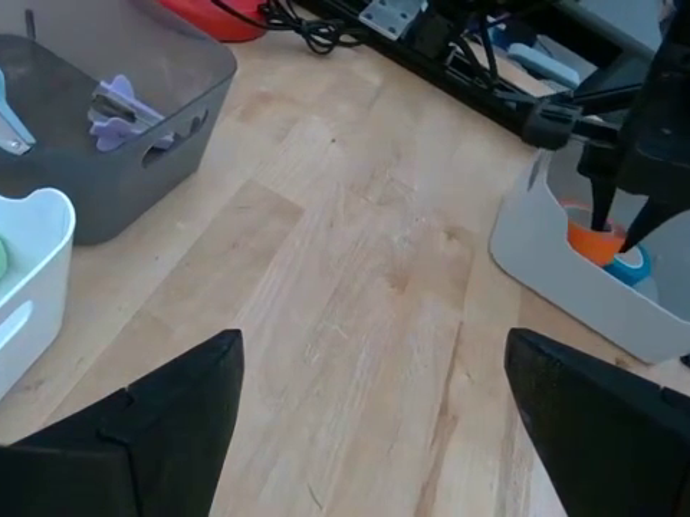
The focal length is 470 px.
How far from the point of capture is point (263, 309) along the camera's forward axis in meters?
0.29

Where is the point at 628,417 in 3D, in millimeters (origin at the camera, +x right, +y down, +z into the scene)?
(42, 24, 70)

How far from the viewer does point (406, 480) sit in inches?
10.25

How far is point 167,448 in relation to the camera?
6.8 centimetres

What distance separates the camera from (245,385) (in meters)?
0.26

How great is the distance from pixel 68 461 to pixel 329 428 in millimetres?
227

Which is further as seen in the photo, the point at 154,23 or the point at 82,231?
the point at 154,23

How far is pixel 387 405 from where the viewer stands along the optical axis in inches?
11.13

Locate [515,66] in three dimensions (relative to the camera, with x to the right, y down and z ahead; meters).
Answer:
(0.230, -0.260, 0.638)

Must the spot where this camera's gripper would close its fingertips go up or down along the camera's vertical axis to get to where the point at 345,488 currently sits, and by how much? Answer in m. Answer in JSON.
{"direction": "down", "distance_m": 0.102}

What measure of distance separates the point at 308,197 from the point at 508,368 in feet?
0.88

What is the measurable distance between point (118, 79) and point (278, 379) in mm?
224

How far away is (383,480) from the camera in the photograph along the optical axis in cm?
25.5

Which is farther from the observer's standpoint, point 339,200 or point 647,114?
point 339,200

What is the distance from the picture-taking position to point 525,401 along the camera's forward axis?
9.8 centimetres

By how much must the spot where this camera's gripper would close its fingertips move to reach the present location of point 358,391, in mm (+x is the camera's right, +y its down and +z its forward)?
(1, 60, 171)

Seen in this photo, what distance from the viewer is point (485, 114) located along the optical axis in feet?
1.78

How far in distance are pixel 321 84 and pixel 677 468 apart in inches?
17.55

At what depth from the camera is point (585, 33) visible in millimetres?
758

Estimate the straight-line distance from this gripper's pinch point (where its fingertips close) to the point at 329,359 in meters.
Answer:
0.18

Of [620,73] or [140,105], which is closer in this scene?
[140,105]

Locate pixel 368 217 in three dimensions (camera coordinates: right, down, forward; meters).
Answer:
(0.018, -0.033, 0.373)

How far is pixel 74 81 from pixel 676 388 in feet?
1.75

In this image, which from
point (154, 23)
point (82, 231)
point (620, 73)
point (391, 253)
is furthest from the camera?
point (620, 73)

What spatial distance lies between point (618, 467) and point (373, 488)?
0.665ft

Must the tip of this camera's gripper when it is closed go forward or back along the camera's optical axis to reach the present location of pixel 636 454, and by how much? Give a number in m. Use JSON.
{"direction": "back", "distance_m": 0.041}

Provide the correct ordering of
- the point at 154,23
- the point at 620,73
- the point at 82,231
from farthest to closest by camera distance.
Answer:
the point at 620,73
the point at 154,23
the point at 82,231
